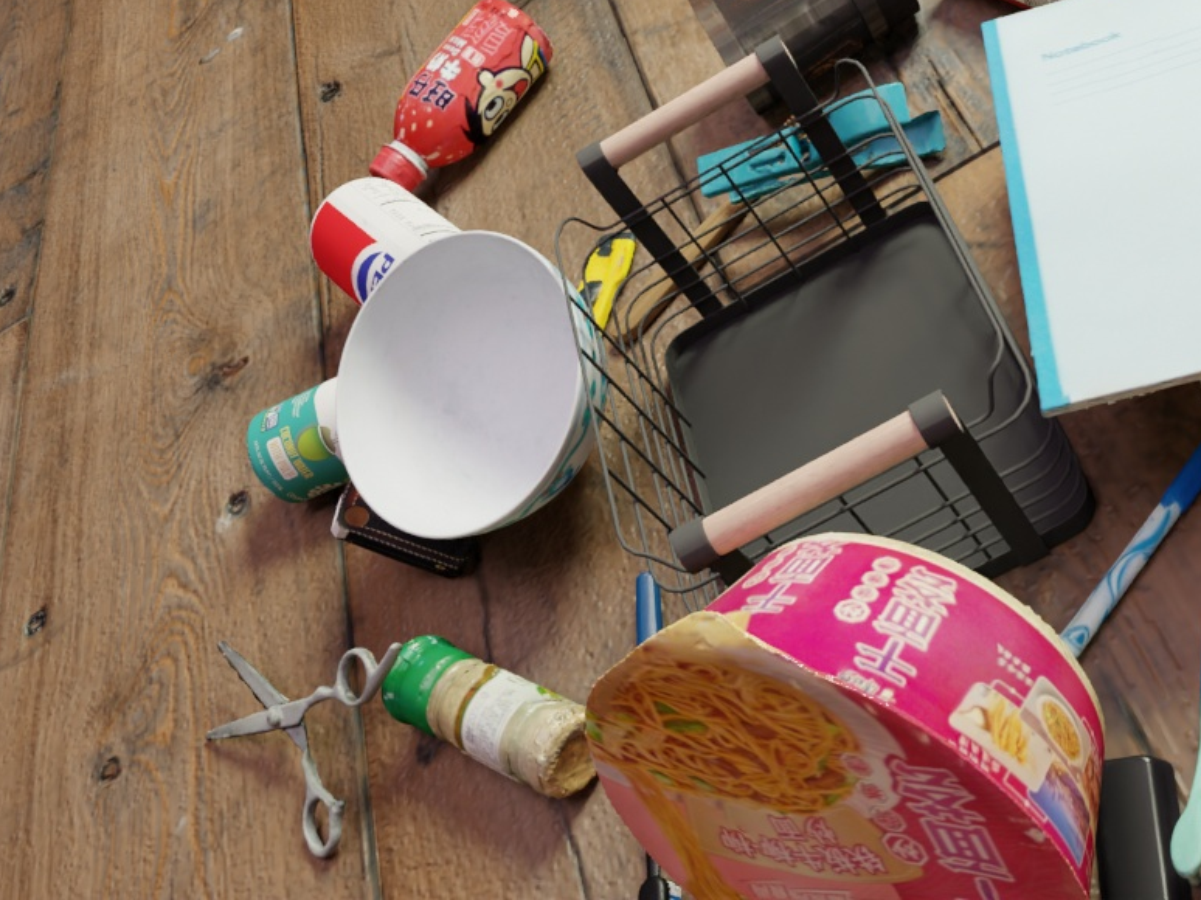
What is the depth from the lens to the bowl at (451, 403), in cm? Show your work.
Opposite edges: (466, 231), (466, 538)
Real span across the view ~ 14.8 cm
Span in the image = 538 - 231 = 307 px
Focal length ~ 1420 px
Depth = focal length * real span / span in the image = 1420 * 14.8 / 307 = 68.5 cm
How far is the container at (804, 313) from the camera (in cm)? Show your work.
Opposite edges: (775, 37), (775, 550)
Real span across the view ~ 21.9 cm
Span in the image = 550 - 37 = 513 px
Depth = focal length * real span / span in the image = 1420 * 21.9 / 513 = 60.6 cm
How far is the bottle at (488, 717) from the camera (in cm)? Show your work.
Opposite edges: (389, 669), (595, 772)
Real span across the view ~ 10.1 cm
Span in the image = sqrt((595 - 389)**2 + (772 - 669)**2) = 230 px
Depth = focal length * real span / span in the image = 1420 * 10.1 / 230 = 62.4 cm
